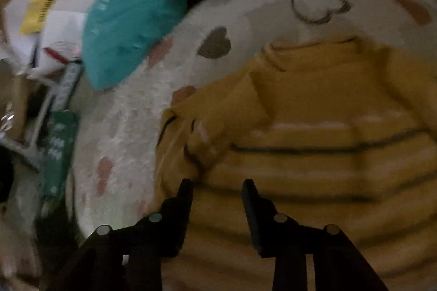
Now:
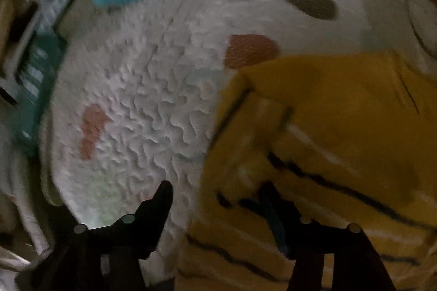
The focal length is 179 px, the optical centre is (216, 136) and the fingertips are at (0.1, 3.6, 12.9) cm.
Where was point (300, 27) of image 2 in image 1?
[208, 69]
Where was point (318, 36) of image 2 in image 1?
[217, 70]
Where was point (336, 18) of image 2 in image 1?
[229, 51]
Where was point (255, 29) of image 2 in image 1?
[185, 83]
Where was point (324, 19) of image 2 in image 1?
[221, 56]
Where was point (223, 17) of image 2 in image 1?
[168, 81]
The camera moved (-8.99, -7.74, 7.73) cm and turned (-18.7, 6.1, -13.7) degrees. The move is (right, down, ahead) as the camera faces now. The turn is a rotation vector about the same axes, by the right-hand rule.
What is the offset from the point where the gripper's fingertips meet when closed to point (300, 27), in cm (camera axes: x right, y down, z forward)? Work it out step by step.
Same point in image 1: (208, 69)
Lens distortion: too large to triangulate
Depth by eye ≈ 14.1 cm
Right of the camera ≈ 8.5 cm
Down from the camera ≈ -11.1 cm
From the fingertips = (right, down, depth) - fingertips = (8.5, -11.1, 14.1) - (0.1, 3.6, 12.9) = (8.4, -14.7, 1.2) cm
Between the fingers? no
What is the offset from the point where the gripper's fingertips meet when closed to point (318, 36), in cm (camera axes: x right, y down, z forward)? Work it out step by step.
Same point in image 1: (217, 70)
Lens distortion: too large to triangulate
Depth by eye ≈ 13.3 cm
Right of the camera ≈ 10.0 cm
Down from the camera ≈ -9.8 cm
From the fingertips = (right, down, depth) - fingertips = (10.0, -9.8, 13.3) - (0.1, 3.6, 12.9) = (9.9, -13.4, 0.4) cm
Between the fingers? no
